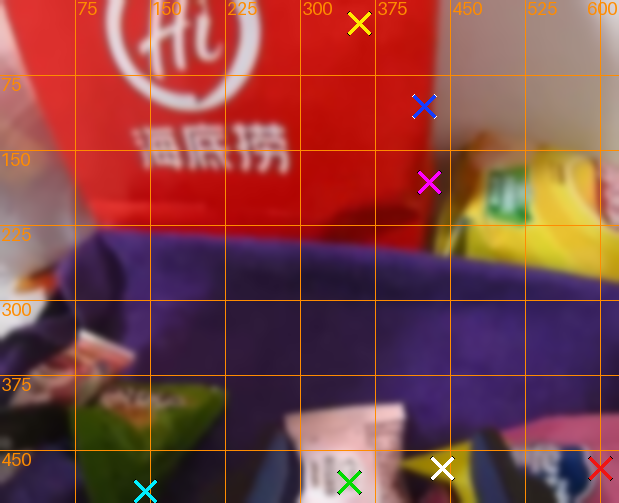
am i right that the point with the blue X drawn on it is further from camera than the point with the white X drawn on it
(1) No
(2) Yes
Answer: (2)
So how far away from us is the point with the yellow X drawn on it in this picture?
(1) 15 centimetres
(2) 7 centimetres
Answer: (1)
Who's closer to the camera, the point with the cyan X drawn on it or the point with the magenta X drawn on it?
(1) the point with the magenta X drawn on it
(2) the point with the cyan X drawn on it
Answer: (2)
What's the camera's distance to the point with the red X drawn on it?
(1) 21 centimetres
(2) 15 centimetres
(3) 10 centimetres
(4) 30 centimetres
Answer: (3)
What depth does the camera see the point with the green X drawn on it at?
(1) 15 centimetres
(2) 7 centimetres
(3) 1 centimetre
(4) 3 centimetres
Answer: (1)
